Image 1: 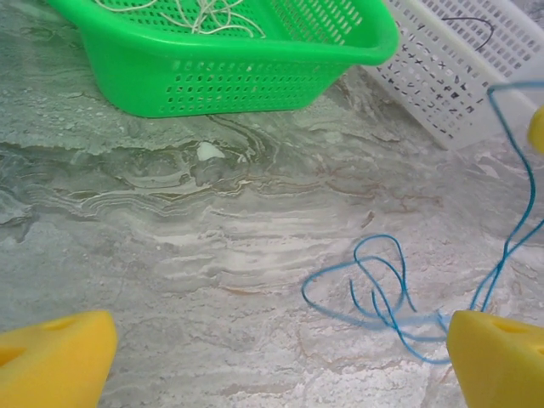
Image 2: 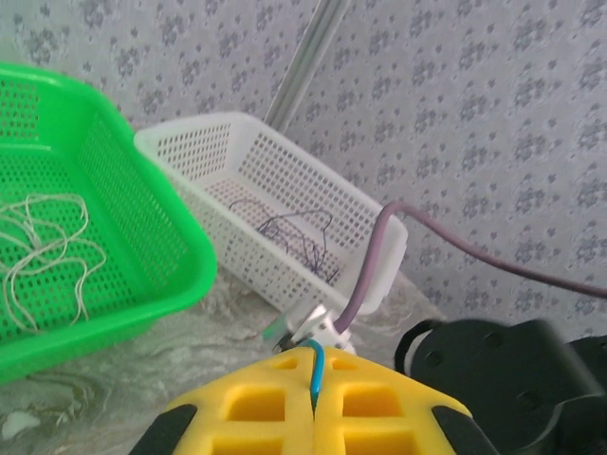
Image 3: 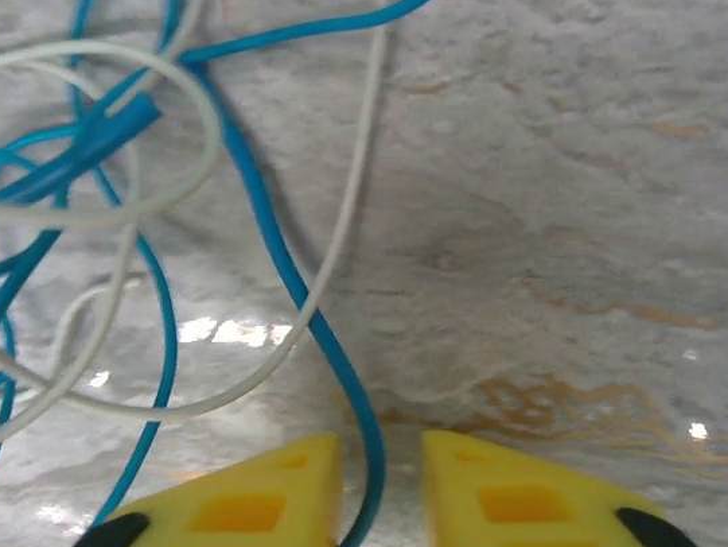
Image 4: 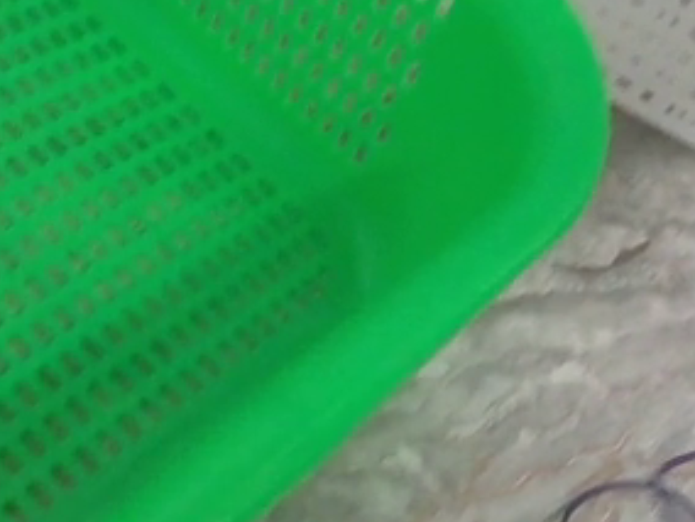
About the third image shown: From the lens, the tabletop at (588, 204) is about 76mm away.
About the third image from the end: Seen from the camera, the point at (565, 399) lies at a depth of 138mm.
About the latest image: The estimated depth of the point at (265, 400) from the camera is 168mm.
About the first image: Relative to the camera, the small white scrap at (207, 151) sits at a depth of 262mm.
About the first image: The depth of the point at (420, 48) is 340mm.
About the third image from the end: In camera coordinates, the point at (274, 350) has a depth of 221mm.
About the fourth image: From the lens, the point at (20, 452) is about 248mm away.
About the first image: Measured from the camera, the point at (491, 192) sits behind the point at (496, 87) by 93mm.
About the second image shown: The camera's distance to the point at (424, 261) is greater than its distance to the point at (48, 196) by 318mm.
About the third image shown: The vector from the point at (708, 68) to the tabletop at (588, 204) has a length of 23mm.
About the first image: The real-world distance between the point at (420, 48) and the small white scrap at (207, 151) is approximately 247mm.
